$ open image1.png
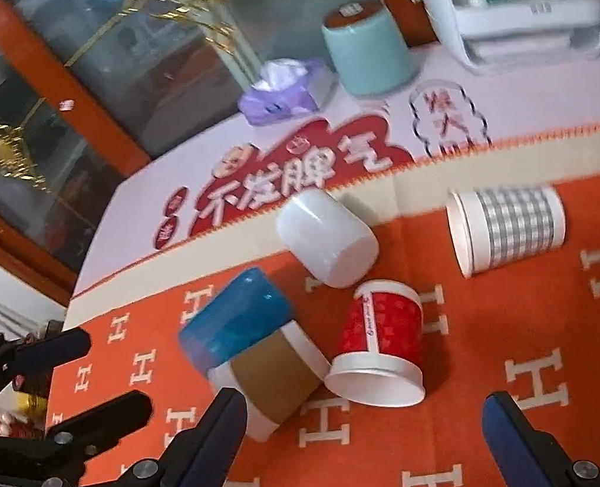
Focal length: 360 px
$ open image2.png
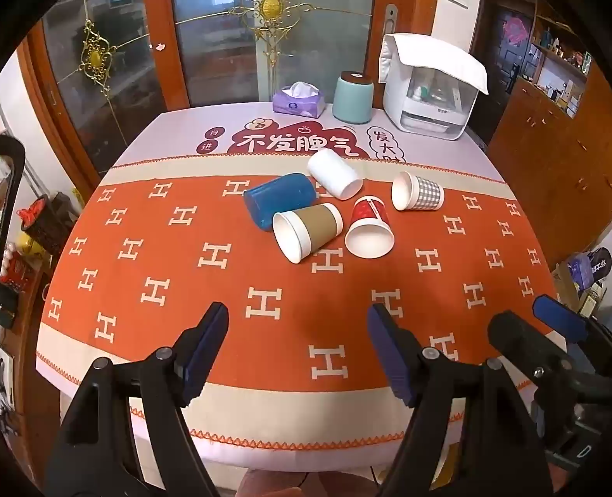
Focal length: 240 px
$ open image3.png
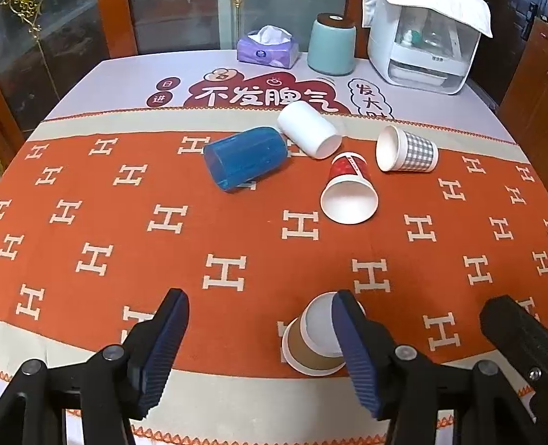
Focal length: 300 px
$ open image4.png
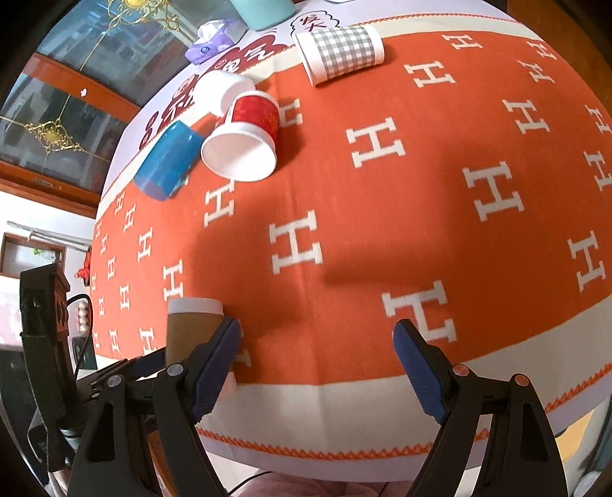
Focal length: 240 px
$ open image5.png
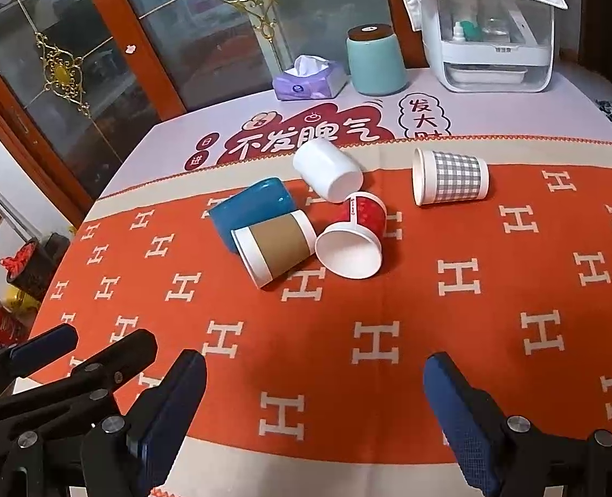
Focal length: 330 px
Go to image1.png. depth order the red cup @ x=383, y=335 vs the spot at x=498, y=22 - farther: spot at x=498, y=22
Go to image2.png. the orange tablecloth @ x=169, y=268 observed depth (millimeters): 339
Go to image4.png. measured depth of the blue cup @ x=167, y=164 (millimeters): 243
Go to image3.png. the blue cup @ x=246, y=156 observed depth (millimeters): 389
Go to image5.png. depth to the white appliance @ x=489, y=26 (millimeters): 449
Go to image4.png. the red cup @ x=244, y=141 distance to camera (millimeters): 183
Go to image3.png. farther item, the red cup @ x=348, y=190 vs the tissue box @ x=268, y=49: tissue box
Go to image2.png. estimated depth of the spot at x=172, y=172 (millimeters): 462
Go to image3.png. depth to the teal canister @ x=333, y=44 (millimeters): 583
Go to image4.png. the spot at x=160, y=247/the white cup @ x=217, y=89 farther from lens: spot at x=160, y=247
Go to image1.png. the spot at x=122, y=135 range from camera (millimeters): 749
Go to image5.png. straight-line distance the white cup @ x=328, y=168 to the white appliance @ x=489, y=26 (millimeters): 452
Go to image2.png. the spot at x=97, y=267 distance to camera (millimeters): 322
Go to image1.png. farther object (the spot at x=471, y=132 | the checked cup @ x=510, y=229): spot at x=471, y=132
